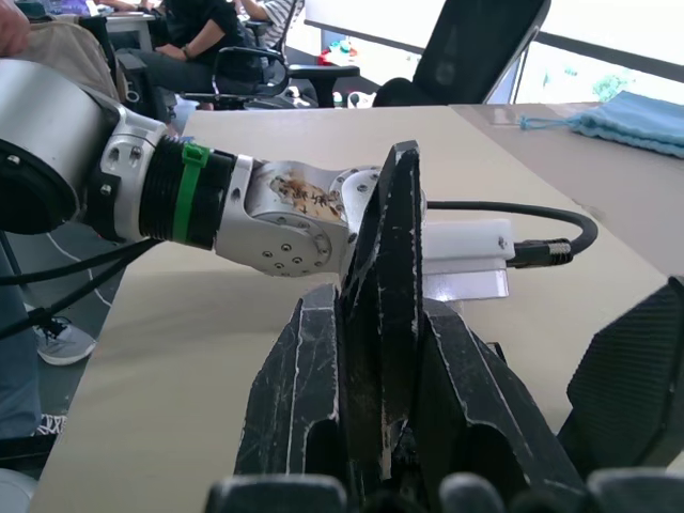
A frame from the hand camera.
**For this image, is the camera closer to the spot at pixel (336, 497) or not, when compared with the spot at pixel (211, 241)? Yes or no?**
yes

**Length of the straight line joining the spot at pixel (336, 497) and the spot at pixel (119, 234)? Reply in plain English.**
Somewhere around 217 millimeters.

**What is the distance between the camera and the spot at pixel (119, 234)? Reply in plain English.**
Somewhere near 224 millimeters.

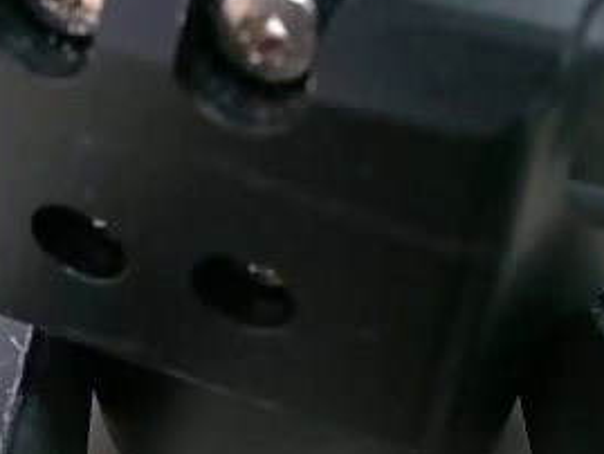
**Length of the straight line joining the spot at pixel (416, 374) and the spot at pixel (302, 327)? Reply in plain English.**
Somewhere around 7 millimeters.

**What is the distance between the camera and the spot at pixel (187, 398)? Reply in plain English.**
Somewhere near 69 millimeters.

